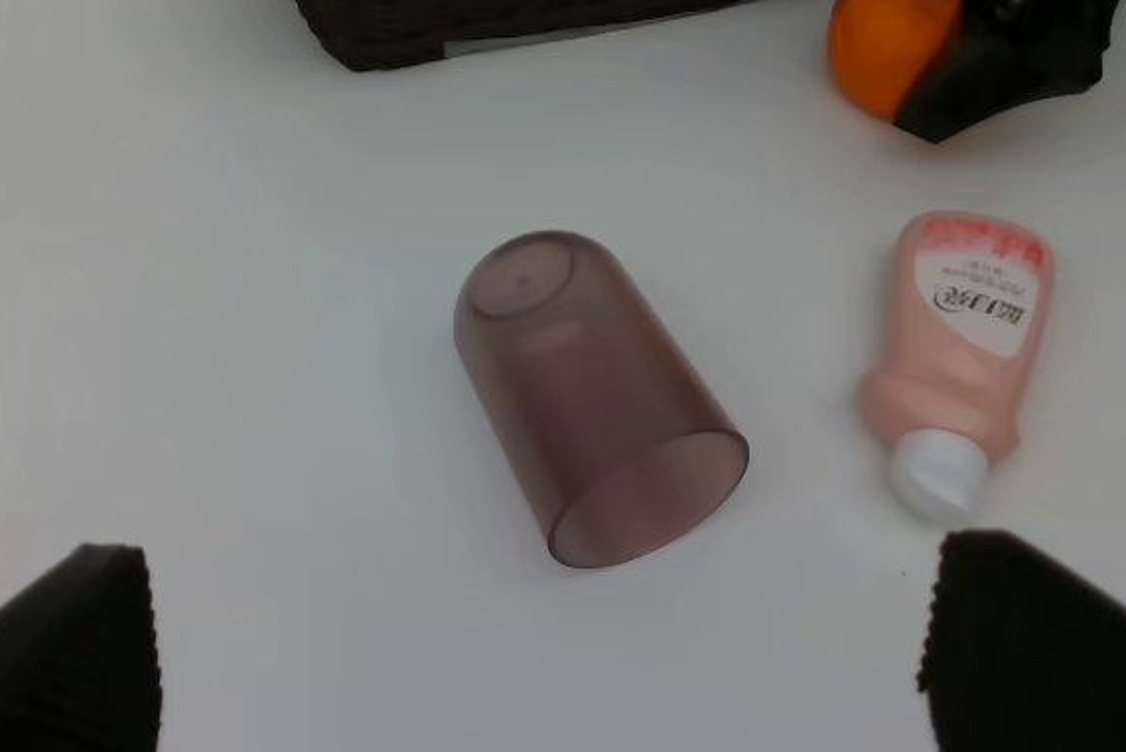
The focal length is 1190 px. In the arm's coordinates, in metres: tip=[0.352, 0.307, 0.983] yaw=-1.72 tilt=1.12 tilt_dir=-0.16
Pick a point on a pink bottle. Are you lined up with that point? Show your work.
Pink bottle: at (975, 277)
Going straight down, the gripper lands: below the picture
Offset right in the picture: about 0.149 m
Offset up in the picture: about 0.188 m
Picture right, in the arm's axes = (cos(yaw), sin(yaw)) = (cos(-1.72), sin(-1.72)) = (-0.149, -0.989)
Picture up, in the arm's axes = (-sin(yaw), cos(yaw)) = (0.989, -0.149)
Move = offset right * picture right + offset up * picture up = 0.149 * (-0.149, -0.989) + 0.188 * (0.989, -0.149) = (0.164, -0.175) m
New position = tip + move = (0.352, 0.307) + (0.164, -0.175) = (0.516, 0.132) m
Distance to move = sqrt(0.164^2 + (-0.175)^2) = 0.240 m
Lined up (within 0.02 m)? 0.240 >= 0.02, so no
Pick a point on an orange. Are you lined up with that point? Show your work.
Orange: at (896, 16)
Going straight down, the gripper lands: below the picture
Offset right in the picture: about 0.146 m
Offset up in the picture: about 0.305 m
Picture right, in the arm's axes = (cos(yaw), sin(yaw)) = (cos(-1.72), sin(-1.72)) = (-0.149, -0.989)
Picture up, in the arm's axes = (-sin(yaw), cos(yaw)) = (0.989, -0.149)
Move = offset right * picture right + offset up * picture up = 0.146 * (-0.149, -0.989) + 0.305 * (0.989, -0.149) = (0.280, -0.190) m
New position = tip + move = (0.352, 0.307) + (0.280, -0.190) = (0.632, 0.117) m
Distance to move = sqrt(0.280^2 + (-0.190)^2) = 0.338 m
Lined up (within 0.02 m)? 0.338 >= 0.02, so no
